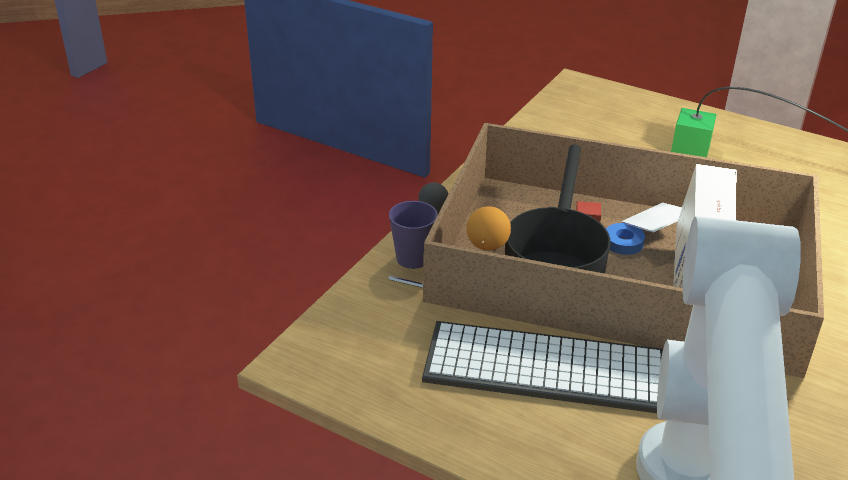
Which lies at the greater depth: the tile at column 655, row 217 or the keyboard at column 544, row 366?
The tile.
Checking: how far is the keyboard at column 544, row 366 from the ball at column 433, row 195 in m?
Approximately 0.44 metres.
Could you tell me how far apart the tile at column 655, row 217 and the cup at column 410, row 237 really are in m?
Approximately 0.45 metres.
please estimate depth for the ball at column 433, row 195
Report lengths in m.
Approximately 1.80 metres.
For the log: distance between the point at column 461, row 226 and the point at column 145, row 118 in m?
Approximately 2.25 metres.
Give me the difference in range between the point at column 834, row 103 and the point at column 461, row 226, the first being farther. Report lengths in m.
Approximately 2.07 metres.
Tell me if the cup at column 410, row 237 is nearer to the camera than 1.1 metres.
Nope.
